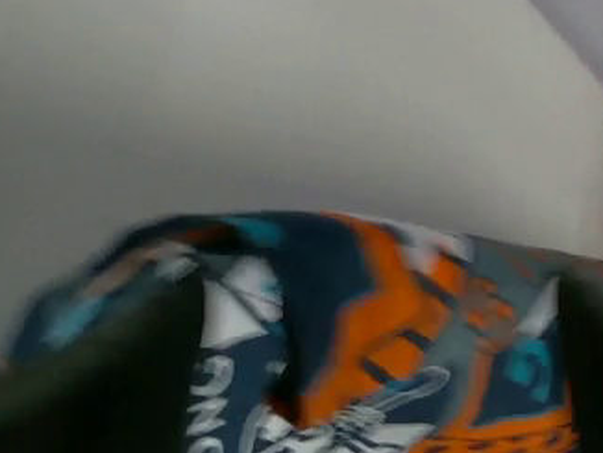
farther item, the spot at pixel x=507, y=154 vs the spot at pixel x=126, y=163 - The spot at pixel x=507, y=154
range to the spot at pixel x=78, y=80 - 0.231m
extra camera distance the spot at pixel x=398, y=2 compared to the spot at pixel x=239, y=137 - 0.077m
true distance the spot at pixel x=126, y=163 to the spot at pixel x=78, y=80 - 0.030m
